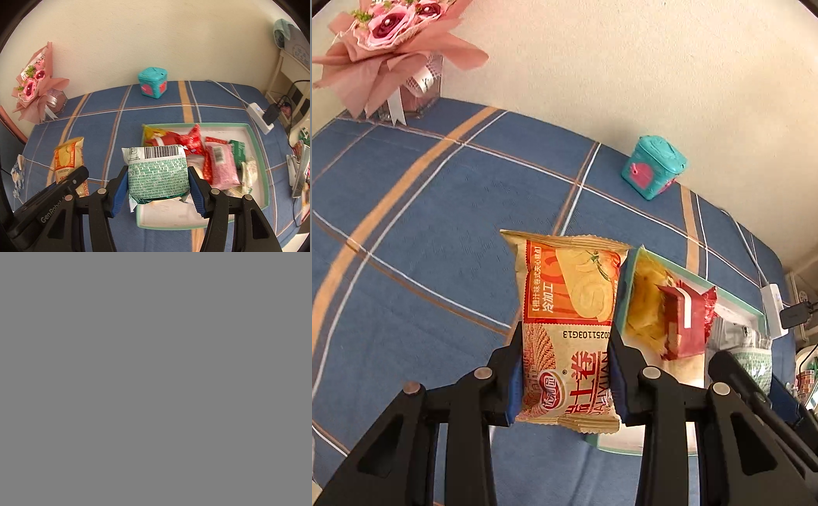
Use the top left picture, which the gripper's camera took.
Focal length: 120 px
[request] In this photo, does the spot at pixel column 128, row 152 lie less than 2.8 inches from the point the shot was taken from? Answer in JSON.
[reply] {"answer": false}
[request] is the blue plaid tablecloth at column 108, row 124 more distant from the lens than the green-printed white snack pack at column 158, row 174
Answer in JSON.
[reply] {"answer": true}
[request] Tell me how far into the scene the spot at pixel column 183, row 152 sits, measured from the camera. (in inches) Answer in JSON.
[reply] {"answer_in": 4.5}
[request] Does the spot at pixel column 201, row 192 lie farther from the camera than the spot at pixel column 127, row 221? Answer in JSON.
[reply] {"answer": false}
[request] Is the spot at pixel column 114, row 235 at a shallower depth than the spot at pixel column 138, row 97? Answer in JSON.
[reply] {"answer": true}
